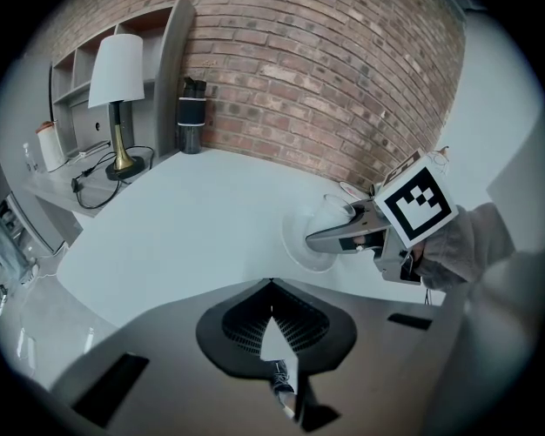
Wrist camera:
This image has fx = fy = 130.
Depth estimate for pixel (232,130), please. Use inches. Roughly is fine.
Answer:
18 in
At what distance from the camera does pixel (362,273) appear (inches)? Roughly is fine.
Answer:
9 in
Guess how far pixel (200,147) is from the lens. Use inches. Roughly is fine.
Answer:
17 in
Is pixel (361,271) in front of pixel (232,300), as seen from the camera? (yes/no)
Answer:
no
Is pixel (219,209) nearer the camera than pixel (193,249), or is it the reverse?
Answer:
pixel (193,249)
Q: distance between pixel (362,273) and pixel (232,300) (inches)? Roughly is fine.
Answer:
11 in
